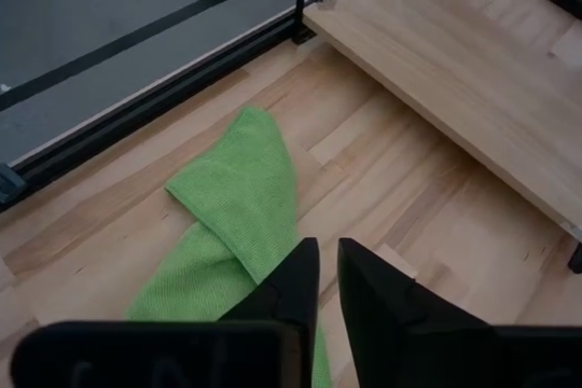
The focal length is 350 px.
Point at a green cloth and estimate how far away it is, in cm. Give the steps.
Location: (234, 186)
Opposite edges: (128, 315), (289, 159)
Size in pixels = √((289 − 128)² + (315 − 159)²) = 224 px
Actual size ≈ 18.8 cm
Depth = focal length × actual size / size in pixels = 350 × 18.8 / 224 = 29.4 cm
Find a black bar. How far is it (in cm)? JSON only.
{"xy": [50, 165], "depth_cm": 31.2}
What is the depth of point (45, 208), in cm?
30.8
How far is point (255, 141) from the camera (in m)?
0.341
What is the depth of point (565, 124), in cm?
38.5
